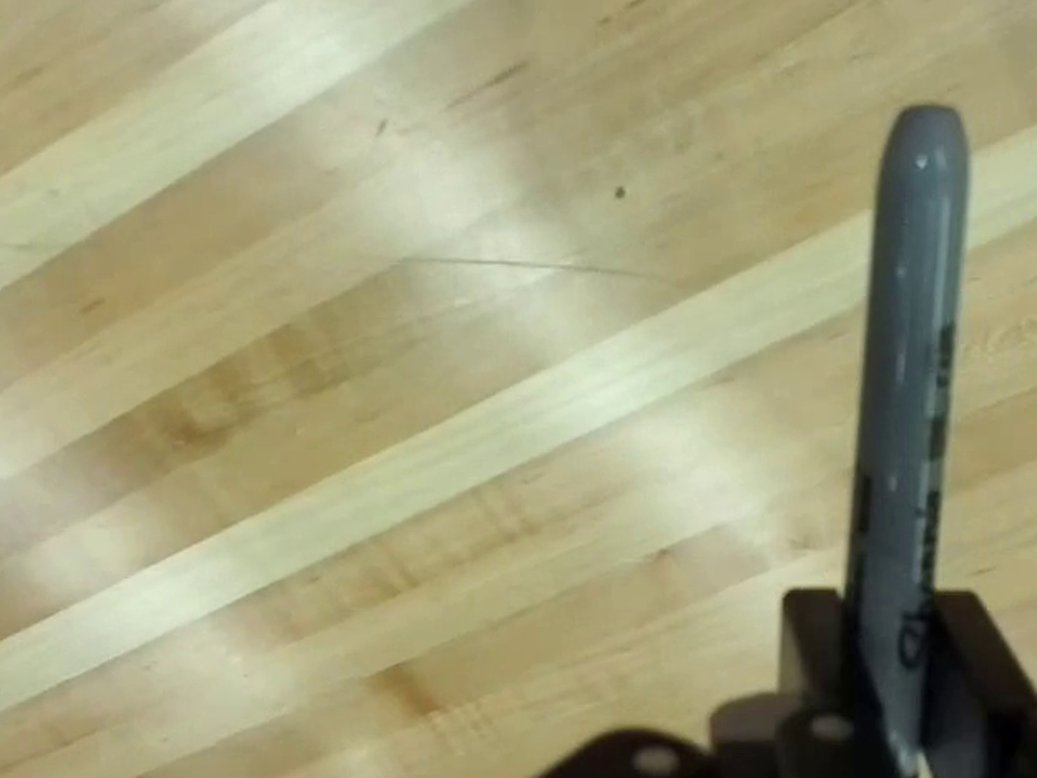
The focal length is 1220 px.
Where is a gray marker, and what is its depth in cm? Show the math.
Position in the image: (923, 192)
Endpoints: (860, 436), (946, 443)
Size in pixels = √((946 - 860)² + (443 - 436)²) = 86 px
True size ≈ 1.1 cm
Distance from the camera = focal length × true size / size in pixels = 1220 × 1.1 / 86 = 15.6 cm
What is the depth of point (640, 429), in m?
0.393
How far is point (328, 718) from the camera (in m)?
0.467
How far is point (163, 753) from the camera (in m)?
0.477
